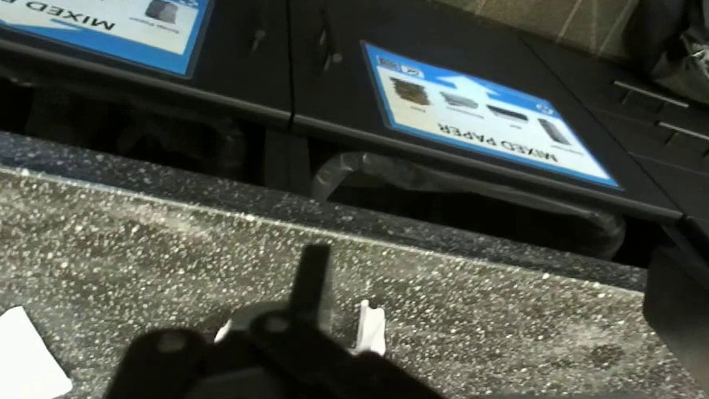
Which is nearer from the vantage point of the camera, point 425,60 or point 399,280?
point 399,280

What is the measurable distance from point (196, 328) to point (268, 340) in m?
0.33

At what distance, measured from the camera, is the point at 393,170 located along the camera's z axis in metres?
0.57

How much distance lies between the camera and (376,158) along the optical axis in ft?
1.85

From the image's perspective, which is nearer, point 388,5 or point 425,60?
point 425,60

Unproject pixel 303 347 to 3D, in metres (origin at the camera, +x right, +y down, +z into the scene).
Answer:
(-0.009, 0.027, 0.110)

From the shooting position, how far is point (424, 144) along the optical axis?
569 mm

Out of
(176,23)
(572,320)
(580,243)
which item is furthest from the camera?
(580,243)

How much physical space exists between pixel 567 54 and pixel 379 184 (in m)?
0.68

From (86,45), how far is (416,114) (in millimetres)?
317

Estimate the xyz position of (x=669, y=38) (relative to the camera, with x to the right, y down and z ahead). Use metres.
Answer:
(0.591, -0.303, 1.071)

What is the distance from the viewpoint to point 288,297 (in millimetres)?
410

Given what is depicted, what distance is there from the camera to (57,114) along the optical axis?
1.799 ft

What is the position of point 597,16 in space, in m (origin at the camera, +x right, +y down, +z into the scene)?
(0.510, -0.385, 1.204)

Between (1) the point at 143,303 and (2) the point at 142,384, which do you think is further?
(1) the point at 143,303

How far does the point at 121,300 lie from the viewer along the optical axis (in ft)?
1.30

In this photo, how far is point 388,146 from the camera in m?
0.56

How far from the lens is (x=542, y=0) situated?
1180 mm

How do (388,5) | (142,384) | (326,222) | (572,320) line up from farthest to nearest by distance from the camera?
(388,5), (572,320), (326,222), (142,384)

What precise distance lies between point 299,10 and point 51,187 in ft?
1.65

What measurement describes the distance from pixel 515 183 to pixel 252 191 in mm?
314

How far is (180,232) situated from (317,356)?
11.12 inches

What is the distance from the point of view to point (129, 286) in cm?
38.9
